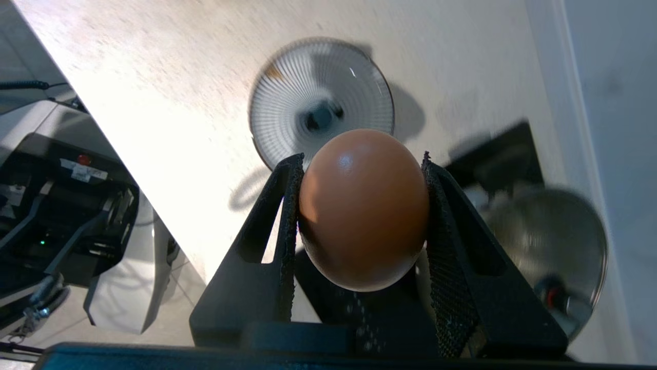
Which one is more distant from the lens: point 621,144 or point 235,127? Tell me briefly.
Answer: The farther one is point 621,144.
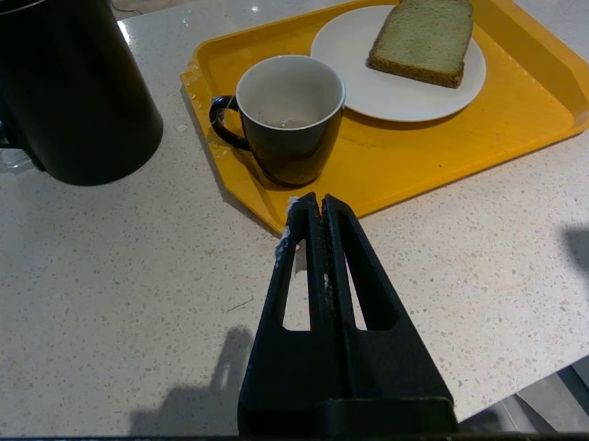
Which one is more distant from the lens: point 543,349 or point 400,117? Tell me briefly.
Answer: The farther one is point 400,117.
